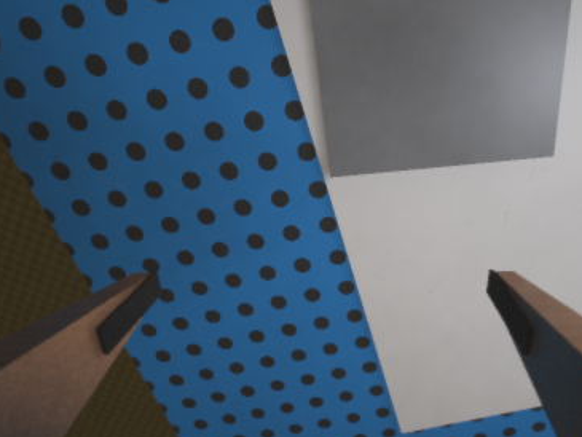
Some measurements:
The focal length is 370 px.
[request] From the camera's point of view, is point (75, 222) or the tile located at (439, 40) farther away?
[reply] Point (75, 222).
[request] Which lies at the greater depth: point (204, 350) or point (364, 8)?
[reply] Point (204, 350).
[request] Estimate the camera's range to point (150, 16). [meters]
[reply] ~0.171 meters.
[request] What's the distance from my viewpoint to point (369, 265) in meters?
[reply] ~0.201 meters.
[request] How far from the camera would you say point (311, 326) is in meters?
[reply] ~0.225 meters.
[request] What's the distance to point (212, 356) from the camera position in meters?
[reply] ~0.243 meters.
